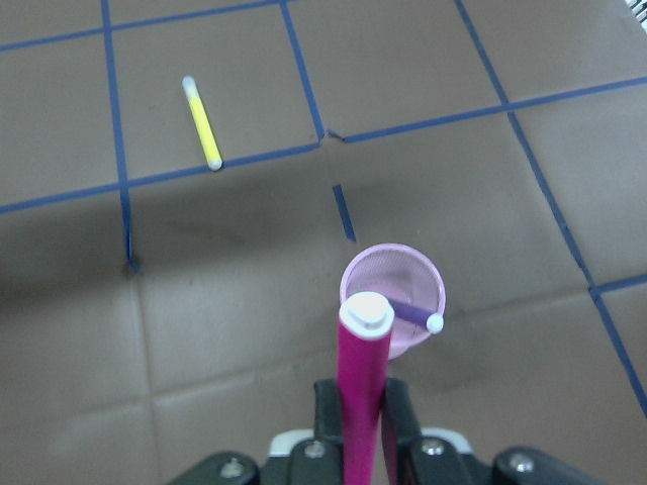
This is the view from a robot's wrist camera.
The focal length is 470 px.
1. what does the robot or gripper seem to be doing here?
it looks like it's putting markers into a small light-colored cup.
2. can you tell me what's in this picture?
a dark gripper holds a pink marker with a white end near a pale cup with a purple marker in it, while a yellow marker lies on a tiled surface with blue tape lines.
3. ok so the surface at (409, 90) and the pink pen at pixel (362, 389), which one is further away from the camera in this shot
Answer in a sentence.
The surface at (409, 90) is further away.
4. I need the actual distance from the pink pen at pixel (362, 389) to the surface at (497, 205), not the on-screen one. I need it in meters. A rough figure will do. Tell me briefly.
Around 0.45 metres.
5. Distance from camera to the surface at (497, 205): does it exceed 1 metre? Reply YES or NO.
NO
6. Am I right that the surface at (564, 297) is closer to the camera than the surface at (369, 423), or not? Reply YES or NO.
NO
